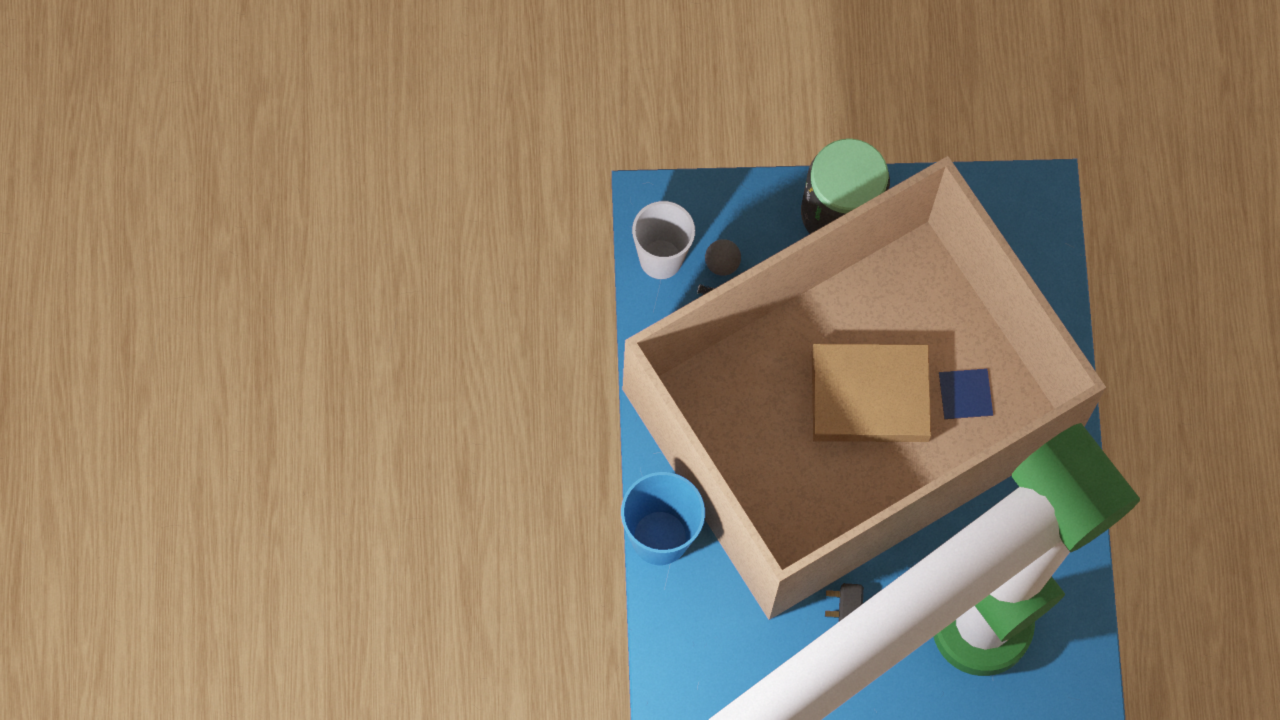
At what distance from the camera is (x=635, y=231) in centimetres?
330.9

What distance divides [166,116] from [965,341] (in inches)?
52.07

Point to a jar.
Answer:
(842,181)

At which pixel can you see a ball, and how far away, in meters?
[723,257], 3.354 meters

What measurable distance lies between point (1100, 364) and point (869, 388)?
858 mm

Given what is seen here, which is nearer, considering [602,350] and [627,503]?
[627,503]

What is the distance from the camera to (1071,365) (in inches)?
126.64

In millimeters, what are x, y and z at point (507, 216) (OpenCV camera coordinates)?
(-179, -193, 4142)

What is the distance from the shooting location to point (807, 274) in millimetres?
3322

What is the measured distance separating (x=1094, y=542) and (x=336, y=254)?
125.8 cm

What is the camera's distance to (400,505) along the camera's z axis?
4.014 meters

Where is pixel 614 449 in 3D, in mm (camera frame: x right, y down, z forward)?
(-34, 118, 4044)

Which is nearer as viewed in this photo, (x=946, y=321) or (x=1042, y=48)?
(x=946, y=321)

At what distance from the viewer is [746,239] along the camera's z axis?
3402mm

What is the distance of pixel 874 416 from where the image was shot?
3.310m

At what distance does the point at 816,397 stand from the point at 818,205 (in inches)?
8.15

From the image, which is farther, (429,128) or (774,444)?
(429,128)

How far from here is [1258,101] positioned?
421.9 cm

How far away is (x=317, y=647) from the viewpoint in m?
3.953
